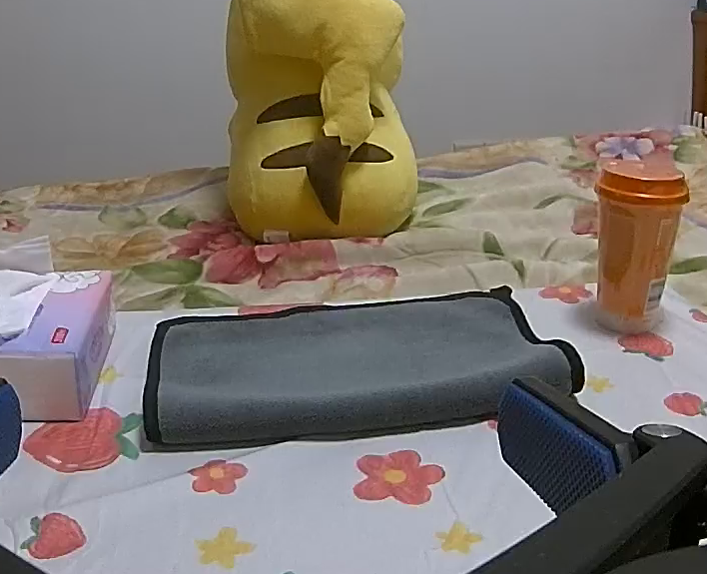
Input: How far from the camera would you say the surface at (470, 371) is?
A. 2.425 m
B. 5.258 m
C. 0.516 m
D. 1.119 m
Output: C
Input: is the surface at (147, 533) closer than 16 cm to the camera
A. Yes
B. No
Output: B
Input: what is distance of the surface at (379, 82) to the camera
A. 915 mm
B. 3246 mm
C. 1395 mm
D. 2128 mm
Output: A
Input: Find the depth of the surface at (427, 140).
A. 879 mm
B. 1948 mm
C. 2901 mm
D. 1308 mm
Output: B
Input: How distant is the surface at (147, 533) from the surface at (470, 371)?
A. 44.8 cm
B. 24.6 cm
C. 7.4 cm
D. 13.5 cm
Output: B
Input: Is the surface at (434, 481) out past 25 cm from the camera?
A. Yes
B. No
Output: A
